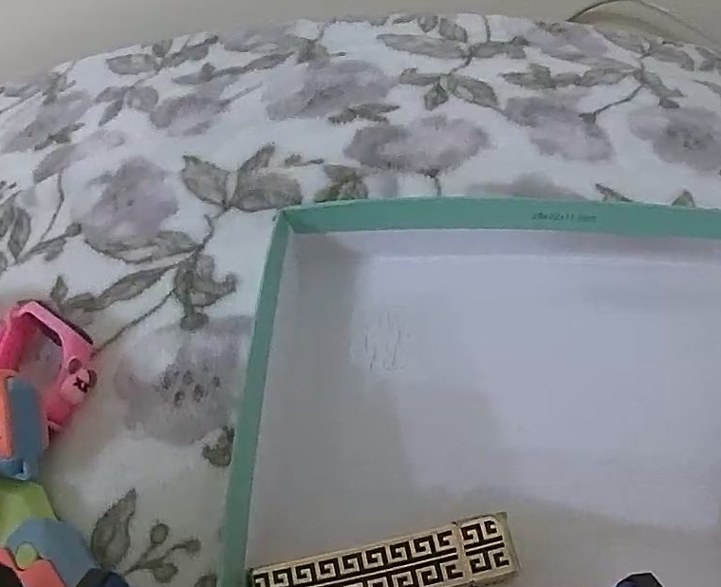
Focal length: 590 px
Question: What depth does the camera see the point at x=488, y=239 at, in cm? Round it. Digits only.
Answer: 24

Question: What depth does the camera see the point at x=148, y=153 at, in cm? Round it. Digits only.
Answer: 32

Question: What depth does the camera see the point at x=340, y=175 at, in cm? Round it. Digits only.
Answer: 28

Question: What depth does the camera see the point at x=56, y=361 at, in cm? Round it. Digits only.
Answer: 24

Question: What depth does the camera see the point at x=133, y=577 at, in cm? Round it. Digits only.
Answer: 18

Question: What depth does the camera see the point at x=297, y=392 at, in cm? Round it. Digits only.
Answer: 21

